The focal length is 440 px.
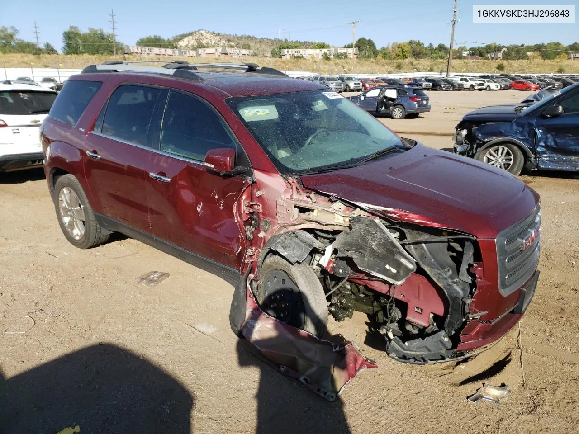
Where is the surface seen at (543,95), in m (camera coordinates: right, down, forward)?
(6.69, -3.20, 11.70)

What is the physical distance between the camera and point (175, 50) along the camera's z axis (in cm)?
7644

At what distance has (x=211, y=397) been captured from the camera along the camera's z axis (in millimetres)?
2930

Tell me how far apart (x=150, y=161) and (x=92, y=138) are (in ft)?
3.55

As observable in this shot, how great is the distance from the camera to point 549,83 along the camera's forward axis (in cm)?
4256

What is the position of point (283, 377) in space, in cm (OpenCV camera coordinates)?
(-4, 112, 310)

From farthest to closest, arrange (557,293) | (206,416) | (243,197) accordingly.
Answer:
1. (557,293)
2. (243,197)
3. (206,416)

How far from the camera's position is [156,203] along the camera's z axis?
397cm

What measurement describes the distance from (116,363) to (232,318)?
2.96 ft

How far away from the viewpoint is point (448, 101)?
103 ft

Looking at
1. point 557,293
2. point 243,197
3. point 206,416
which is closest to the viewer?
point 206,416

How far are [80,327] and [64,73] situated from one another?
1414 inches

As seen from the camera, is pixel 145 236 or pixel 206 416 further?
pixel 145 236

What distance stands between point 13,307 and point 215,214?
85.7 inches

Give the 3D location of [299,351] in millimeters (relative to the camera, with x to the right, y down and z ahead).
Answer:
(67, 924, 3047)

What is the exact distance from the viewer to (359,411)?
2.79 meters

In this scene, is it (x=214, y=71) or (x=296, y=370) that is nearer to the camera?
(x=296, y=370)

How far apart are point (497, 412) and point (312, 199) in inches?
69.6

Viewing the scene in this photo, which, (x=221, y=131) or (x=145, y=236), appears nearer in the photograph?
(x=221, y=131)

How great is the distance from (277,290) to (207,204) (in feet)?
2.93

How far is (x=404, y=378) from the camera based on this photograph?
3.11m

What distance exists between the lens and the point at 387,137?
4.17 meters

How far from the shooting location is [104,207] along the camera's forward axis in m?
4.68
